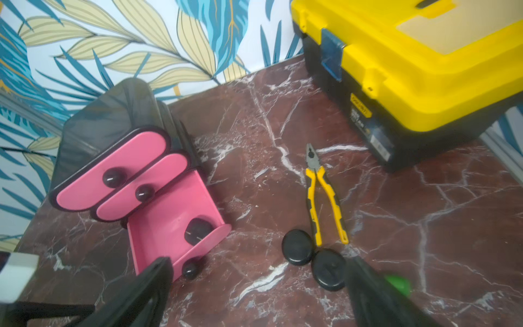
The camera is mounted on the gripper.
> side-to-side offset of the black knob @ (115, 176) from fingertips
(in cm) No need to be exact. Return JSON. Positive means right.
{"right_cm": -22}
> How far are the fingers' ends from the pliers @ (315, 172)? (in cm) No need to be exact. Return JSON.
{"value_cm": 26}
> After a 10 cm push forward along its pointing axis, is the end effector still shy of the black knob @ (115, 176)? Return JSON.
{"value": true}
